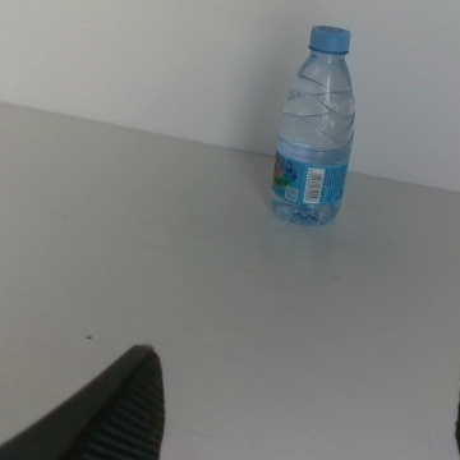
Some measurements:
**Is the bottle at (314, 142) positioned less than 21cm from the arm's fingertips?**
No.

